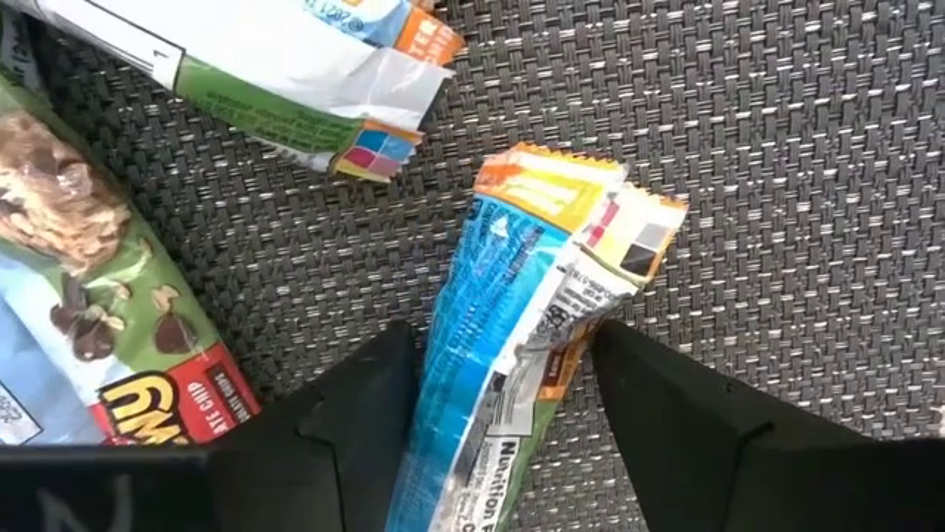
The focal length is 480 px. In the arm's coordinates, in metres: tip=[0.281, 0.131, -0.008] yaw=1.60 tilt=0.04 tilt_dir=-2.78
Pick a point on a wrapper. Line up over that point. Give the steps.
Wrapper: at (120, 374)
Going straight down, the gripper lands at: (515, 344)
Offset right in the image ≈ -0.075 m
Offset up in the image ≈ 0.004 m
Image right, in the arm's axes = (cos(yaw), sin(yaw)) = (cos(1.60), sin(1.60)) = (-0.029, 1.000)
Image up, in the arm's axes = (-sin(yaw), cos(yaw)) = (-1.000, -0.029)
Move = offset right * image right + offset up * image up = -0.075 * (-0.029, 1.000) + 0.004 * (-1.000, -0.029) = (-0.002, -0.075) m
Target = tip + move = (0.281, 0.131) + (-0.002, -0.075) = (0.279, 0.056) m
Distance to move = sqrt((-0.002)^2 + (-0.075)^2) = 0.075 m
Lined up before moving (within 0.02 m)? 0.075 >= 0.02, so no
